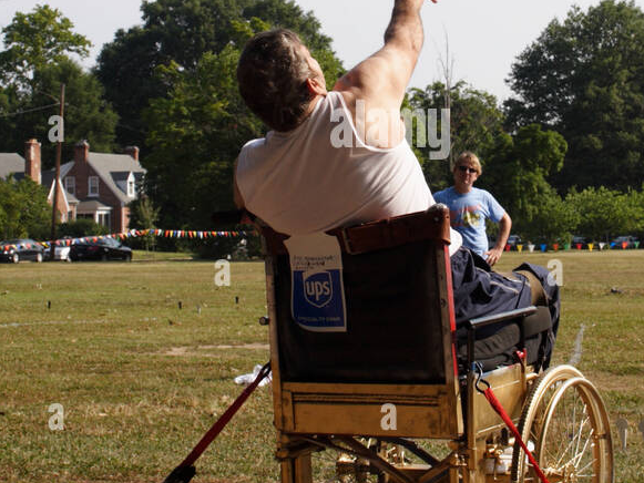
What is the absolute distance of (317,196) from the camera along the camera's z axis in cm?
424

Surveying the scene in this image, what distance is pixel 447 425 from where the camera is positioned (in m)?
4.15

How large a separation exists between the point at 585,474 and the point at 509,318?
128 centimetres

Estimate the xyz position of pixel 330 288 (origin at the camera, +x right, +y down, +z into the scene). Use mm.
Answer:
(31, 155, 4305)

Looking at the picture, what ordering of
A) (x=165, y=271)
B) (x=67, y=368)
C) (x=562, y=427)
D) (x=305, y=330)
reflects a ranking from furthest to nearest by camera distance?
(x=165, y=271)
(x=67, y=368)
(x=562, y=427)
(x=305, y=330)

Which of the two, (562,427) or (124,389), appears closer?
(562,427)

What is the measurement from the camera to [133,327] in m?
17.9

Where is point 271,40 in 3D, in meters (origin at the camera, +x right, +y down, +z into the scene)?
(-0.17, -0.66, 4.22)

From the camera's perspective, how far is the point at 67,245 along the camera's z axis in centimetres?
6533

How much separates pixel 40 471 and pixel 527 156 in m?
59.5

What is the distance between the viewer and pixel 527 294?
4731 millimetres

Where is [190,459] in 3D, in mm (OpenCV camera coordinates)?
(-470, 778, 4717)

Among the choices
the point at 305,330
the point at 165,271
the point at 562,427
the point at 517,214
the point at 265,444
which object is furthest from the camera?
the point at 517,214

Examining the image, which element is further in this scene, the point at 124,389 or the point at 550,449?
the point at 124,389

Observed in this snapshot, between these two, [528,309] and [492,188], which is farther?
[492,188]

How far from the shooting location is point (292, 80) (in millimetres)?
4187

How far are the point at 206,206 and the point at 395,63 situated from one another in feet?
207

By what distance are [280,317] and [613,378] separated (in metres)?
7.07

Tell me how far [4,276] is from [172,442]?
33087 mm

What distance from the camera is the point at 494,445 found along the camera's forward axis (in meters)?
4.54

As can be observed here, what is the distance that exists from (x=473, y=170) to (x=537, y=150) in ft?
180

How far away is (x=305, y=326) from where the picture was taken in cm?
440

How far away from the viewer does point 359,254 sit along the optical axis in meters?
4.20
